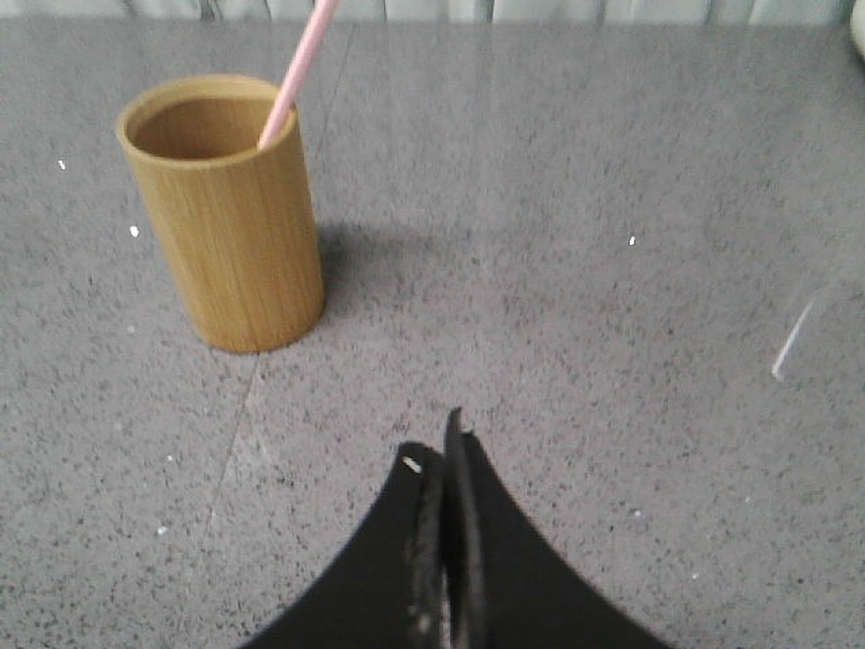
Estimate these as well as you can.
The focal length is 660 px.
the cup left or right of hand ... Left
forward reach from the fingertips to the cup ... 203 mm
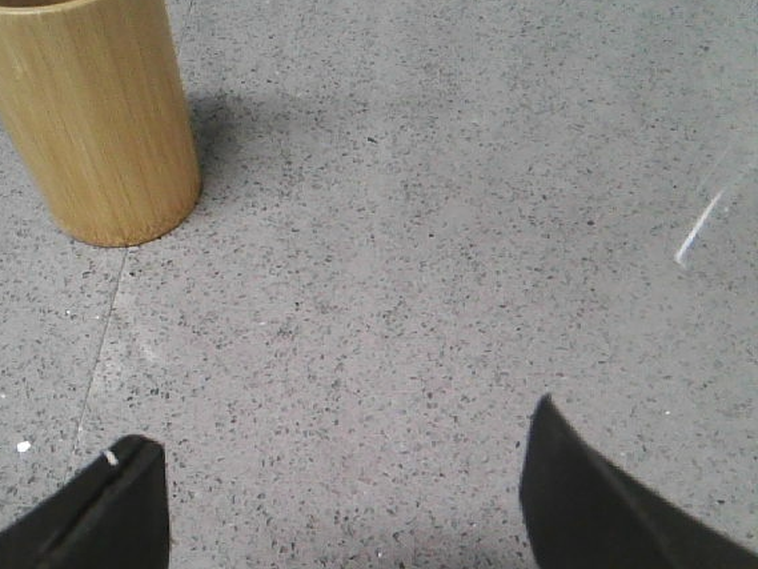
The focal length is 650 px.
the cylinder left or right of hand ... Left
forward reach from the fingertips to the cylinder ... 163 mm
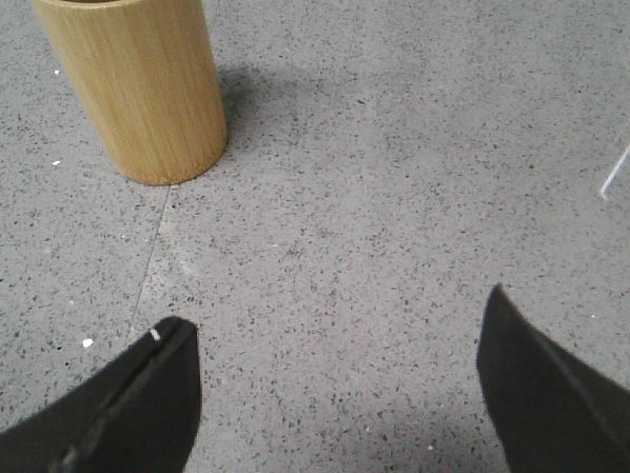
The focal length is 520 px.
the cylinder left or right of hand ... Left
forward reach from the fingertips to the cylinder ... 160 mm
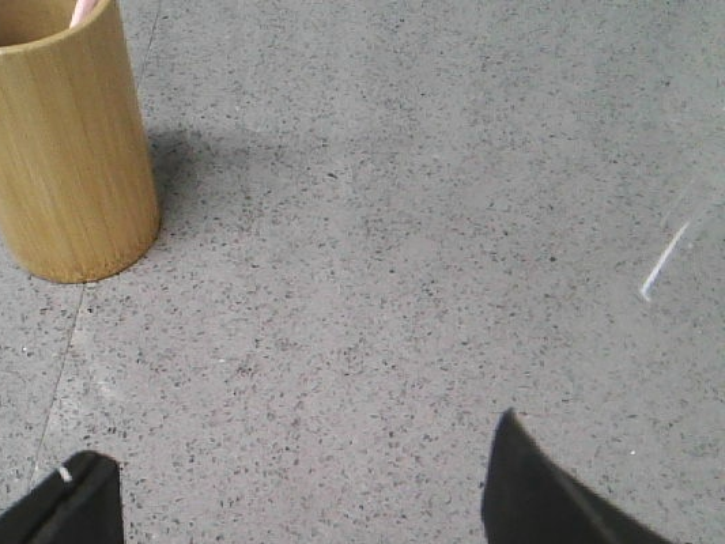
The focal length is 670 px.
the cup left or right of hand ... Left
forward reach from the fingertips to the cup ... 160 mm
